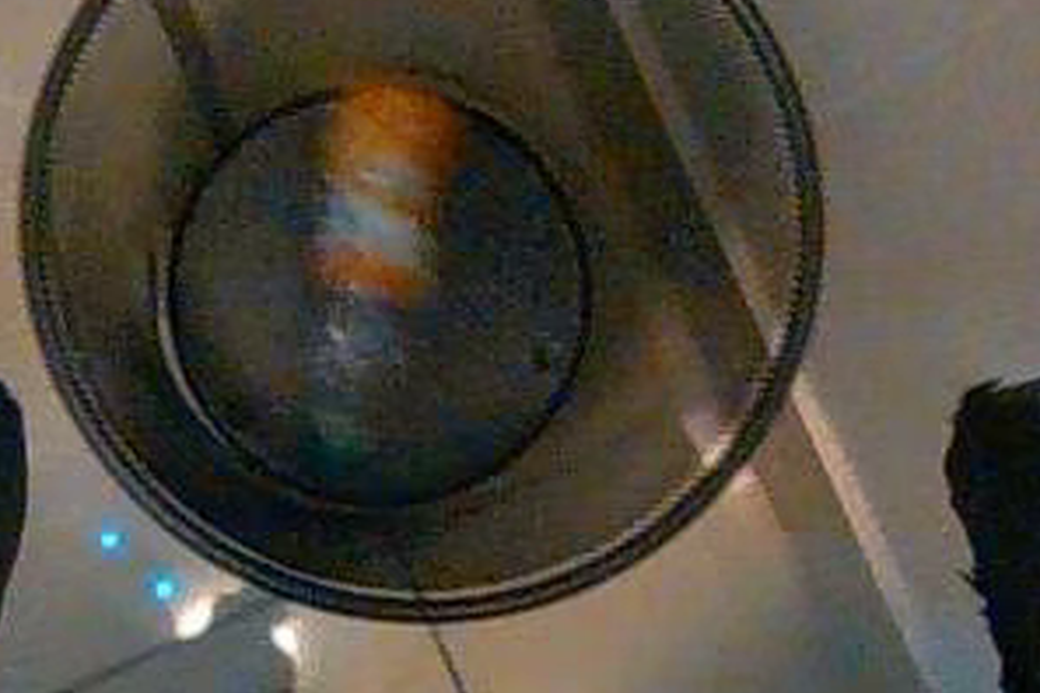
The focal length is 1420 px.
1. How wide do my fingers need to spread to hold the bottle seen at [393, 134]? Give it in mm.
53 millimeters, roughly.
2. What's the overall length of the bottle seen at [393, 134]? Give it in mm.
My estimate is 181 millimeters.
